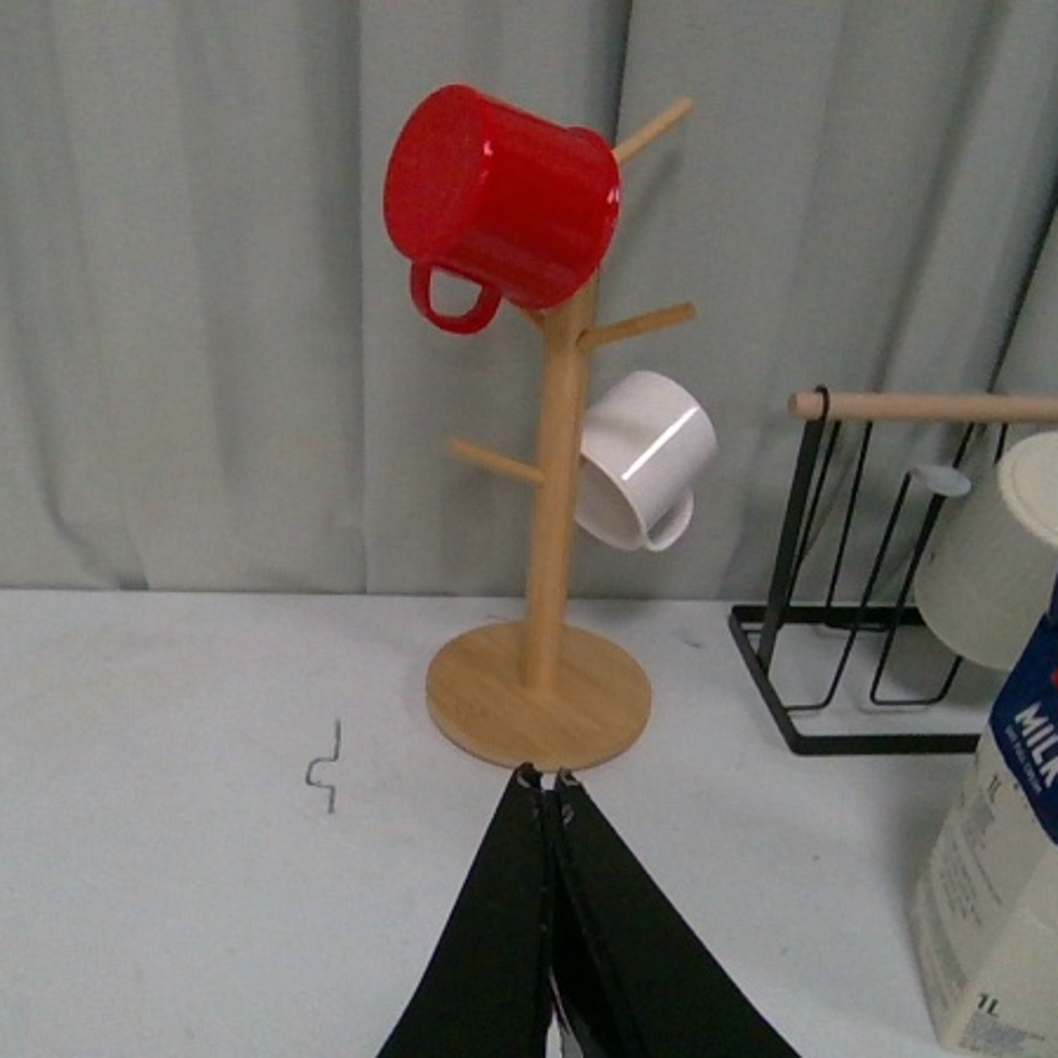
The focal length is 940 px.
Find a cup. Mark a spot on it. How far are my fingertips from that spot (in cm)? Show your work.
Where the fingertips would meet: at (521, 776), depth ≈ 10.2 cm
Cup: at (645, 436), depth ≈ 46.4 cm
Forward = object depth - fingertip depth = 46.4 - 10.2 = 36.2 cm
Right of the fingertips ≈ 9.3 cm
Down from the fingertips ≈ -9.2 cm
Straight-line distance = sqrt(forward^2 + right^2 + down^2) = sqrt(36.2^2 + 9.3^2 + (-9.2)^2) = 38.5 cm
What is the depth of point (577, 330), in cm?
41.3
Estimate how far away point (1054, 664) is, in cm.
32.6
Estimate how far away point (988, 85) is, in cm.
43.7
